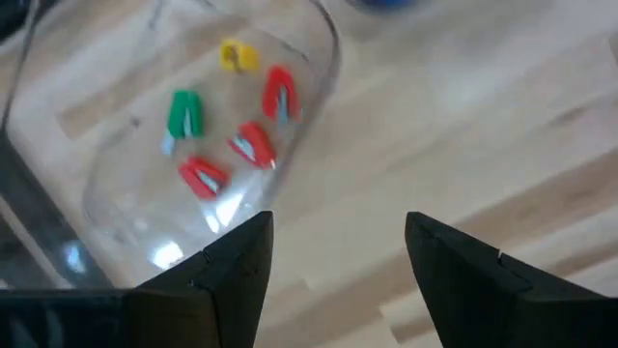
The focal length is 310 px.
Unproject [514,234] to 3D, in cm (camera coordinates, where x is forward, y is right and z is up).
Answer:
(26.5, 17.3, -4.9)

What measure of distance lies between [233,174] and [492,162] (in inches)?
8.55

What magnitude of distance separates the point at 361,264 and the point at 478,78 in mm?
181

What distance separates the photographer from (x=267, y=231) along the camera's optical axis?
9.7 centimetres

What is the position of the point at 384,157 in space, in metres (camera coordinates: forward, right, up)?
(0.260, 0.061, 0.017)

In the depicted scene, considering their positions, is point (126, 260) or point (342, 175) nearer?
point (342, 175)

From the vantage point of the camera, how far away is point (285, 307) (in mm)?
294

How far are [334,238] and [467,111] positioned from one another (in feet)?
0.497

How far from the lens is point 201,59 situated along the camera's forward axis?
0.254m

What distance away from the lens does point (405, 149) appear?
0.844 ft

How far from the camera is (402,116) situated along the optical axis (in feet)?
0.828

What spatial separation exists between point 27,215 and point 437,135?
373 millimetres

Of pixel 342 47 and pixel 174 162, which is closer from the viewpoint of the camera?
pixel 342 47

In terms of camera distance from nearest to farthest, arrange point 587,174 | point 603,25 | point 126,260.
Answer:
point 603,25 < point 587,174 < point 126,260

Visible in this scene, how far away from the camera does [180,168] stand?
0.266 metres

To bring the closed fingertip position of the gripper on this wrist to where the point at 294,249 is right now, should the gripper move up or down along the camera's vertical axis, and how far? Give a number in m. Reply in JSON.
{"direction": "down", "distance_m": 0.046}

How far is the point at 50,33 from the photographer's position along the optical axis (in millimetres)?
257

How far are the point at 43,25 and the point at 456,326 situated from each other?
1.155 feet

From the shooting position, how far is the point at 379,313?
28.9 cm

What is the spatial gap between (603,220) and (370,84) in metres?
0.225

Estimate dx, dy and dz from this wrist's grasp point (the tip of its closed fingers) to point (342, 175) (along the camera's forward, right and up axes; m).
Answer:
(0.156, 0.016, 0.020)

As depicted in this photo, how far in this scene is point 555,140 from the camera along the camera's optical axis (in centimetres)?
24.7

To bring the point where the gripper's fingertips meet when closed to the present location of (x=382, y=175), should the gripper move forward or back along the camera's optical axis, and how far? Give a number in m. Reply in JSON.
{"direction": "forward", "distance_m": 0.153}

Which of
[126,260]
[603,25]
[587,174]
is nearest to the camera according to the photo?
[603,25]

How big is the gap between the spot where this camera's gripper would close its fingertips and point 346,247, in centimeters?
17.6

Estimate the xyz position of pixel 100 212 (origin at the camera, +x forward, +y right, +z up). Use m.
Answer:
(0.287, -0.195, -0.032)
